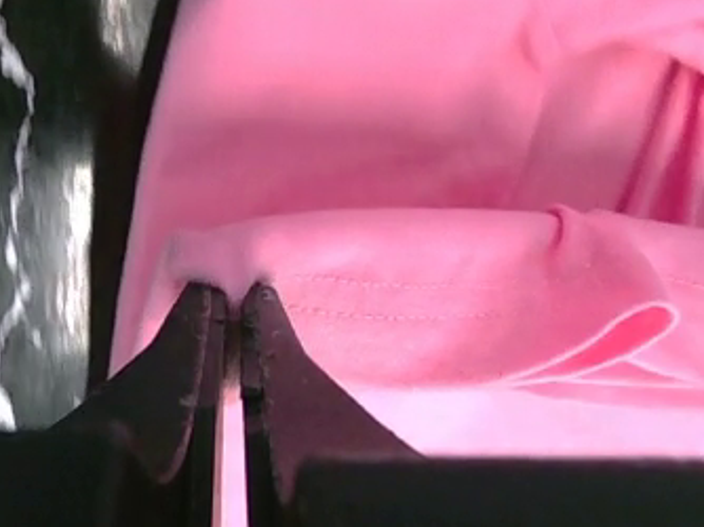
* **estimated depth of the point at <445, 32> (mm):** 187
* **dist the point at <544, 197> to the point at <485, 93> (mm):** 35
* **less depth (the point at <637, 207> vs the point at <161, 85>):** point at <161, 85>
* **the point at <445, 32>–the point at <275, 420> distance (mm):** 127
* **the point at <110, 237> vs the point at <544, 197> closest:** point at <110, 237>
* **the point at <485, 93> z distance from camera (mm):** 200
